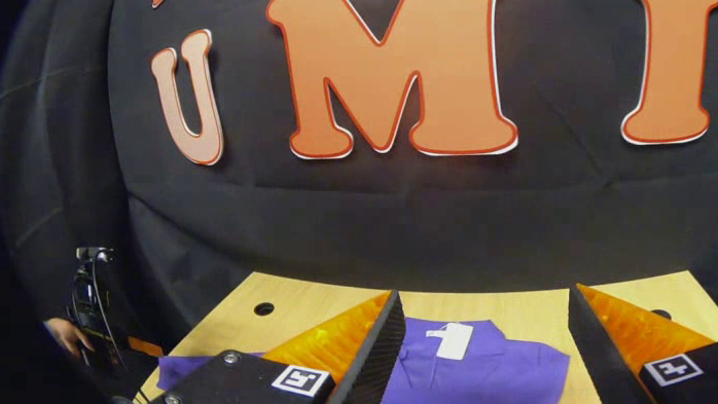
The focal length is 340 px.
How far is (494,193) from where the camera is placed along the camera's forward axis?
47.0 cm

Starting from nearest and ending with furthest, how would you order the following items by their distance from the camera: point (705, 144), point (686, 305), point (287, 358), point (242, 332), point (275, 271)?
1. point (287, 358)
2. point (705, 144)
3. point (686, 305)
4. point (242, 332)
5. point (275, 271)

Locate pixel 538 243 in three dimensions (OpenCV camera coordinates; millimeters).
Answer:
(304, 90, 508)

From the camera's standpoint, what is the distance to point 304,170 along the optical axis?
0.570 m

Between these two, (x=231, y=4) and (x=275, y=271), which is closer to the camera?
(x=231, y=4)

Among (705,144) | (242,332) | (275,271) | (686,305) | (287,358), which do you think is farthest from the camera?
(275,271)

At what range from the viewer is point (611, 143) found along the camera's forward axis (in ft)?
1.151

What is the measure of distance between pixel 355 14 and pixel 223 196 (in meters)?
0.510

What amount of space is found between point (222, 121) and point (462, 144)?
0.443 meters

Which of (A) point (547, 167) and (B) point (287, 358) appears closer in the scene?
(B) point (287, 358)

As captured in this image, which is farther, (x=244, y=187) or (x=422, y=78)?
(x=244, y=187)

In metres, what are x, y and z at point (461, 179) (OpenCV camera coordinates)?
(0.152, -0.038, 0.473)

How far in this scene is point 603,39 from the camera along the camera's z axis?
0.895 ft

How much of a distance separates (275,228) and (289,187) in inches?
5.62

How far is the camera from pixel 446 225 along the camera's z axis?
543 millimetres

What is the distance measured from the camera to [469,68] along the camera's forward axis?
36.2cm

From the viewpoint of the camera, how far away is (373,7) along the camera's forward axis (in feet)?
1.184

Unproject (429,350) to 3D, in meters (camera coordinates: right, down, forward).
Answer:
(0.102, 0.306, 0.536)

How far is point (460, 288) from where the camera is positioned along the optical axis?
65.1cm

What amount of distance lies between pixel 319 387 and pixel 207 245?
2.897 feet

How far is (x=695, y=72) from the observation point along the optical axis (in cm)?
23.1

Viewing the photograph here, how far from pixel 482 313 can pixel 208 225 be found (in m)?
0.682

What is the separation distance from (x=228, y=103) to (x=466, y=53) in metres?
0.423
